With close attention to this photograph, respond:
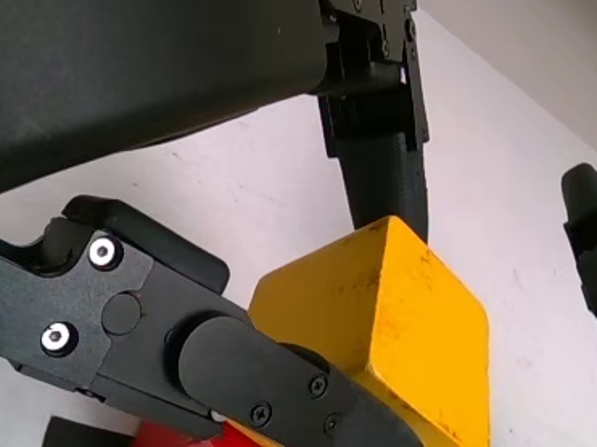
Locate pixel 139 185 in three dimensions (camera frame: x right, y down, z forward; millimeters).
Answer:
(-53, -13, 209)

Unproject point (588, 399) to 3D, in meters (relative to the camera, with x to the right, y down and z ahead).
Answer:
(0.180, 0.110, 0.398)

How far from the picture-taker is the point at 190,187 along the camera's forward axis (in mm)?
223

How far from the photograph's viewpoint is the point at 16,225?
0.576 ft

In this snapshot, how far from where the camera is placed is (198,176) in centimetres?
22.9

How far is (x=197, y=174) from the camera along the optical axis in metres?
0.229

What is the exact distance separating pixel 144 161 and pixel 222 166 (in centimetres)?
3.6

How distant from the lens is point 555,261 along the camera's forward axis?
0.474 meters

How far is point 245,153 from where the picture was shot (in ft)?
0.837

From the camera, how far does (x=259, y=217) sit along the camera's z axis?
242mm

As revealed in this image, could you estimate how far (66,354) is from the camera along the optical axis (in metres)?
0.080

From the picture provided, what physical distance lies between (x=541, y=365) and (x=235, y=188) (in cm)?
23.8

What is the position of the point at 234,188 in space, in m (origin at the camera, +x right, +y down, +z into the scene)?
(-0.025, -0.013, 0.239)

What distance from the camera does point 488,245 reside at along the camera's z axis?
40.7 cm
